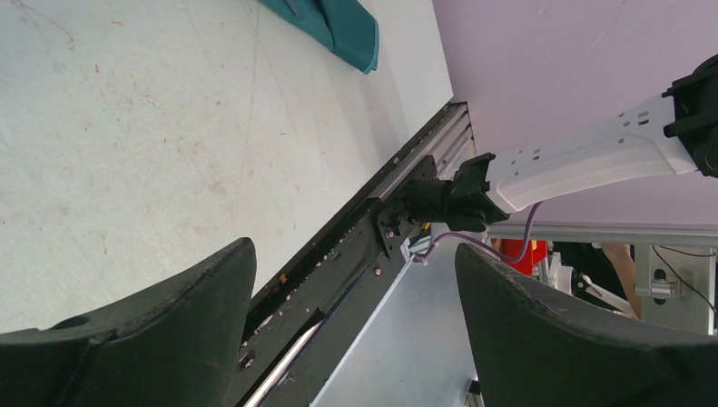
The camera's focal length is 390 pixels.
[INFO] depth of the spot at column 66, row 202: 24.4 cm.
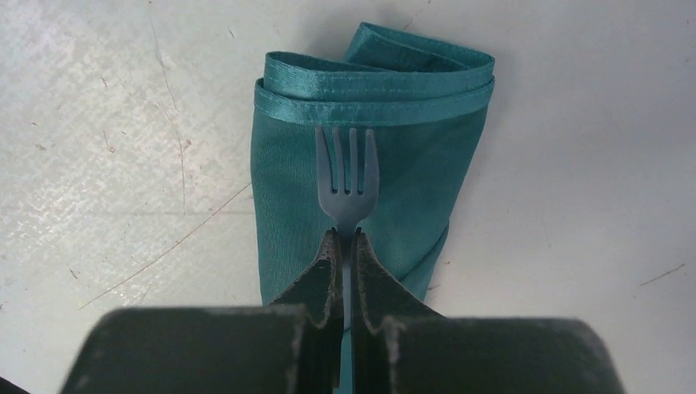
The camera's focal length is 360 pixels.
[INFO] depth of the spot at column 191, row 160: 17.0 cm.
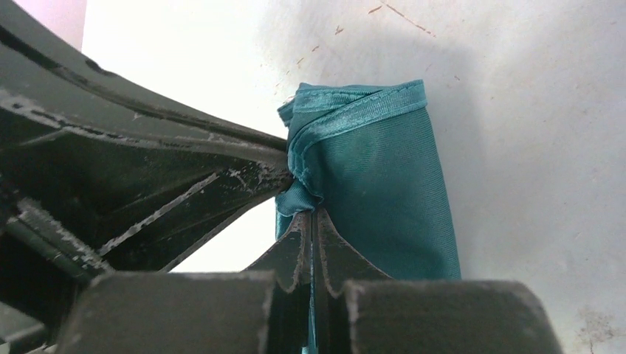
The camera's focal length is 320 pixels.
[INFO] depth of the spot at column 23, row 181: 8.0 cm.
